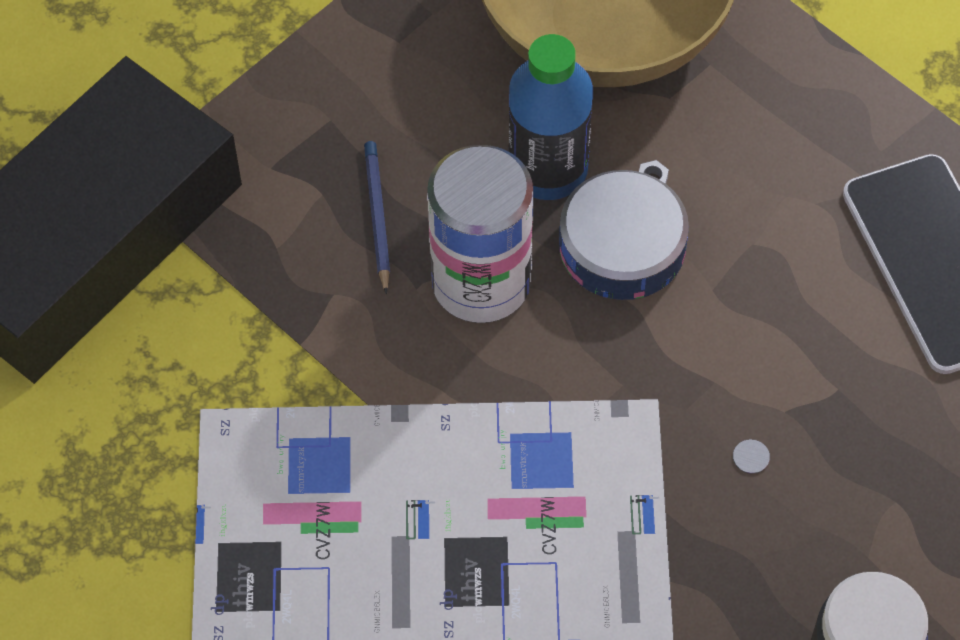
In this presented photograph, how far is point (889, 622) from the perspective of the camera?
138.7 cm

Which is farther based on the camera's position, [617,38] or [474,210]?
[617,38]

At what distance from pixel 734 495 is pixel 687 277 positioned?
0.530 feet

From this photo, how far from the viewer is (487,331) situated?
5.311 ft

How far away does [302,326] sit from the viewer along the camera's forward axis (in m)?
1.622

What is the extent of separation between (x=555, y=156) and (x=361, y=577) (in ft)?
1.011

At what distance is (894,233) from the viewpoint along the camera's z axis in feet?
5.392

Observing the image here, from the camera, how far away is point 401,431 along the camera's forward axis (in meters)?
1.584

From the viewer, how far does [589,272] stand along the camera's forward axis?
1607 mm

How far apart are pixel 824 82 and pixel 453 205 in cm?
33.3

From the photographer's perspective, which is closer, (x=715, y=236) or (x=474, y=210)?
(x=474, y=210)

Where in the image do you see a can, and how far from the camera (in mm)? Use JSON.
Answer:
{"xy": [623, 235], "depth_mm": 1613}

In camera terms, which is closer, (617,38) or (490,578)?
(490,578)

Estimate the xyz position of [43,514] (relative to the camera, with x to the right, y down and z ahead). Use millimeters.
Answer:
(-277, 124, 1559)

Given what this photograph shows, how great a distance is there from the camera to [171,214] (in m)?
1.615

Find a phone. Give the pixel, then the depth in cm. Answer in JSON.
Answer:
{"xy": [916, 247], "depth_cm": 163.8}

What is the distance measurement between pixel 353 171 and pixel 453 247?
166 millimetres

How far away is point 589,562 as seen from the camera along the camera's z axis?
1539mm

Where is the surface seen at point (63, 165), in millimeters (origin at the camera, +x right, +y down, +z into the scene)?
(-273, -101, 1607)
